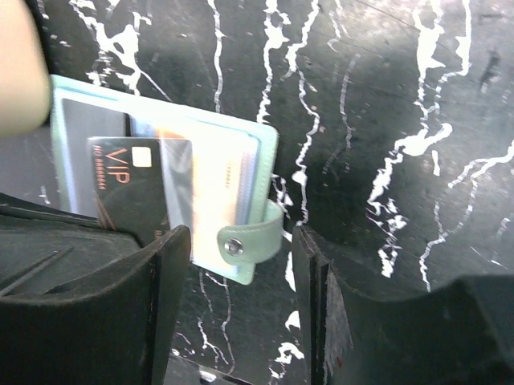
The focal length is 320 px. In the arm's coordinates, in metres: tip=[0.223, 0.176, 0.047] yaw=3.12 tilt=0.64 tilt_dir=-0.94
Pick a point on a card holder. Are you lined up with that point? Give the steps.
Card holder: at (245, 244)
Where the gripper would land if it went straight down: (263, 207)
Gap right in the picture: about -0.003 m
Gap up in the picture: about -0.013 m
Picture right, in the arm's axes = (cos(yaw), sin(yaw)) = (cos(3.12), sin(3.12)) = (-1.000, 0.022)
Picture up, in the arm's axes = (-sin(yaw), cos(yaw)) = (-0.022, -1.000)
Move = gap right * picture right + gap up * picture up = -0.003 * (-1.000, 0.022) + (-0.013) * (-0.022, -1.000) = (0.003, 0.013) m
Goal = tip + move = (0.223, 0.176) + (0.003, 0.013) = (0.226, 0.189) m
Distance to move = sqrt(0.003^2 + 0.013^2) = 0.013 m
Lined up (within 0.02 m)? 0.013 < 0.02, so yes
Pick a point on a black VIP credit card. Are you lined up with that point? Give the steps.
Black VIP credit card: at (127, 168)
Where the gripper would land if it went straight down: (263, 207)
Gap right in the picture: about -0.072 m
Gap up in the picture: about 0.020 m
Picture right, in the arm's axes = (cos(yaw), sin(yaw)) = (cos(3.12), sin(3.12)) = (-1.000, 0.022)
Picture up, in the arm's axes = (-sin(yaw), cos(yaw)) = (-0.022, -1.000)
Move = gap right * picture right + gap up * picture up = -0.072 * (-1.000, 0.022) + 0.020 * (-0.022, -1.000) = (0.072, -0.022) m
Goal = tip + move = (0.223, 0.176) + (0.072, -0.022) = (0.295, 0.154) m
Distance to move = sqrt(0.072^2 + (-0.022)^2) = 0.075 m
Lined up (within 0.02 m)? 0.075 >= 0.02, so no
